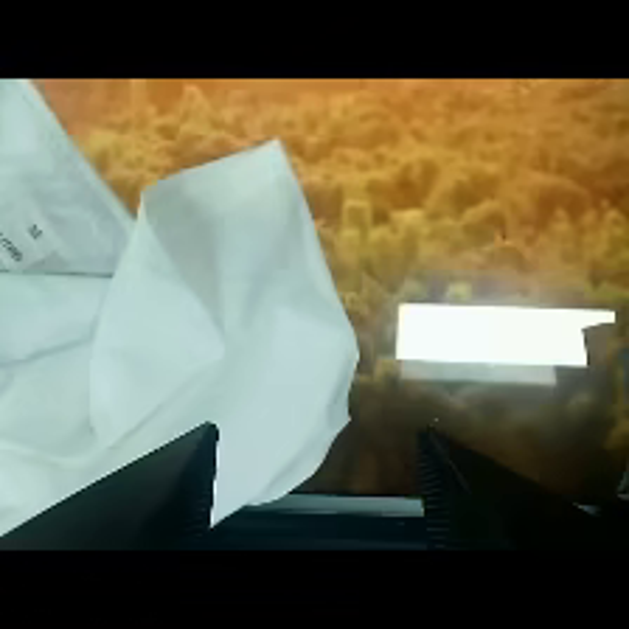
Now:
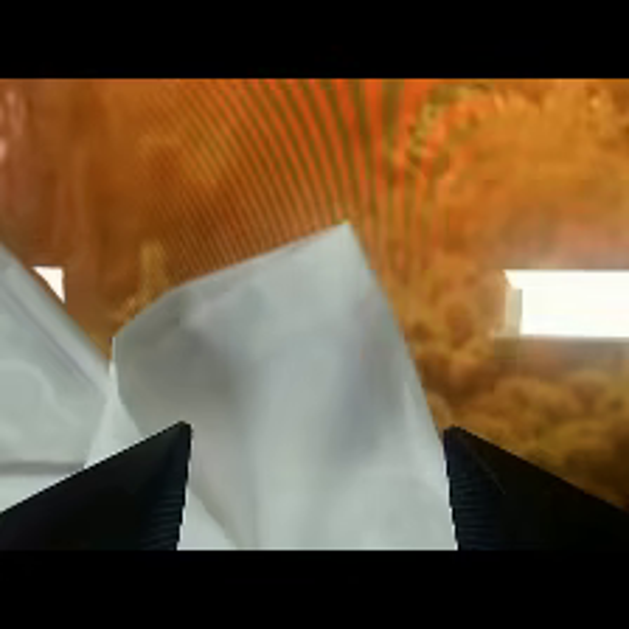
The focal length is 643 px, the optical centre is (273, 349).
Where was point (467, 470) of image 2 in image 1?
on the gripper
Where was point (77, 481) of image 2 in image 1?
on the gripper
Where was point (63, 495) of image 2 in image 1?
on the gripper
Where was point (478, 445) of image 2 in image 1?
on the gripper
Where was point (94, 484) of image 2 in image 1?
on the gripper
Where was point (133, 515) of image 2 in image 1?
on the gripper
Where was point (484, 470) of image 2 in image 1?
on the gripper
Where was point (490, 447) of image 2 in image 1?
on the gripper
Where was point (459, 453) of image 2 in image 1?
on the gripper
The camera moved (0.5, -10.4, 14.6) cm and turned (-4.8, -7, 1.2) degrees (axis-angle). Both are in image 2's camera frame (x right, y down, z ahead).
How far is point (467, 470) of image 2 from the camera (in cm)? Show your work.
In image 1: it moves with the camera, so can't triangulate
Depth ≈ 15.6 cm
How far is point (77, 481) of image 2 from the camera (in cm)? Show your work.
In image 1: it moves with the camera, so can't triangulate
Depth ≈ 12.7 cm
